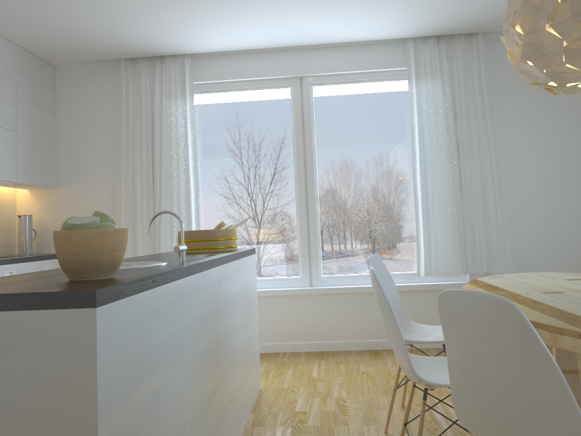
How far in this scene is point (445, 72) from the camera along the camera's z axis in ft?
14.5

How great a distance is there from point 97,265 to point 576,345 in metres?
1.41

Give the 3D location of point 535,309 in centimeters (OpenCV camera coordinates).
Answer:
(90, 34, 191)

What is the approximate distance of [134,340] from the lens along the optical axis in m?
1.37

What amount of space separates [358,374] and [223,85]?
9.10 feet

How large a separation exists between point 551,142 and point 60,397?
14.4 ft

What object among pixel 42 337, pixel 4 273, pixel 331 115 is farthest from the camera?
pixel 331 115

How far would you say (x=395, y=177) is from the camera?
459 cm

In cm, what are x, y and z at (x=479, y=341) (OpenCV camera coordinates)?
(45, 29, 123)

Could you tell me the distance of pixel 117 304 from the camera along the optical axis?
1272 mm

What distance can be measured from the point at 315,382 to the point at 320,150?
6.66ft

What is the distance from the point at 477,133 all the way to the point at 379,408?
2.52 metres

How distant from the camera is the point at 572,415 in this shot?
1.10 m

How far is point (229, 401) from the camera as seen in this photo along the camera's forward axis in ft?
8.26

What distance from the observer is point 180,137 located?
4.58 metres

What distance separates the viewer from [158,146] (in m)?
4.59

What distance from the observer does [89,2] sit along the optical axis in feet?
11.4

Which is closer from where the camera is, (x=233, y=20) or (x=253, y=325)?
(x=253, y=325)

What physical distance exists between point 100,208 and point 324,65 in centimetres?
245

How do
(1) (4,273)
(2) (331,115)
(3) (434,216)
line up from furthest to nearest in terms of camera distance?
(2) (331,115) > (3) (434,216) > (1) (4,273)

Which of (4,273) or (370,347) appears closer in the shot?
(4,273)

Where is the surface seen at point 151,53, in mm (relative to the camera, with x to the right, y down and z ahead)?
(-1254, -1482, 4532)
